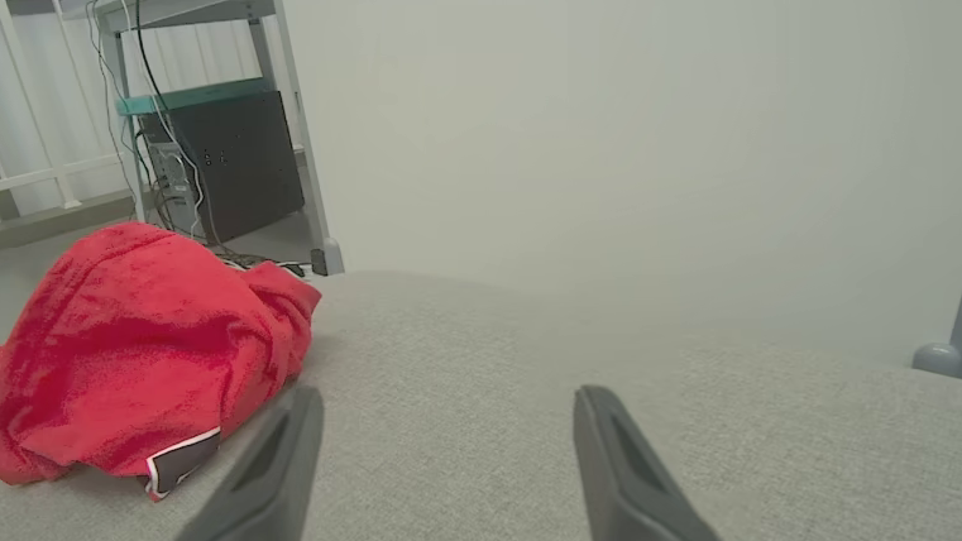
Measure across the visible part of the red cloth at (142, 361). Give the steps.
Real size ≈ 14.1 cm
Opposite edges: (108, 471), (182, 236)
Apparent size = √((182 - 108)² + (471 - 236)²) = 246 px
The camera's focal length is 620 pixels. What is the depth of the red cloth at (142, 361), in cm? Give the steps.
Distance = focal length × real size / apparent size = 620 × 14.1 / 246 = 35.5 cm
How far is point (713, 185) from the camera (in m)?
0.688
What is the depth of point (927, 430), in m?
0.290
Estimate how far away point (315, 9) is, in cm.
97.4
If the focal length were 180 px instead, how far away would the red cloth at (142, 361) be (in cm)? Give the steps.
Distance = focal length × real size / apparent size = 180 × 14.1 / 246 = 10.3 cm
